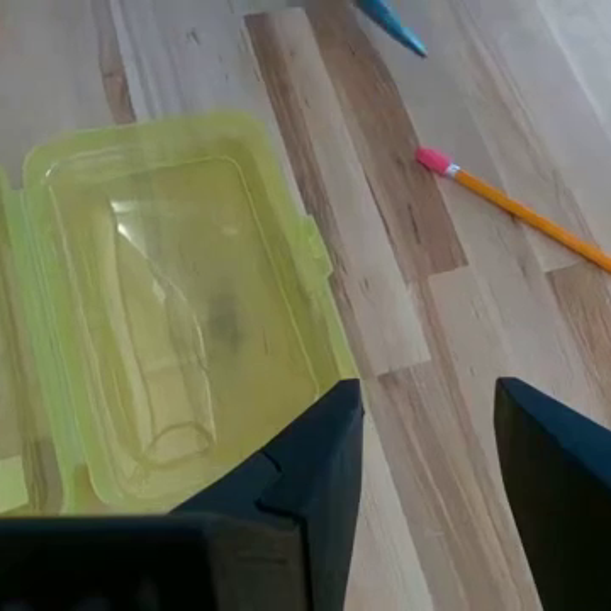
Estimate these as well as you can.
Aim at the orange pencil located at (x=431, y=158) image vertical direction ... up
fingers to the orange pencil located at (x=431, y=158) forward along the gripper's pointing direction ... 286 mm
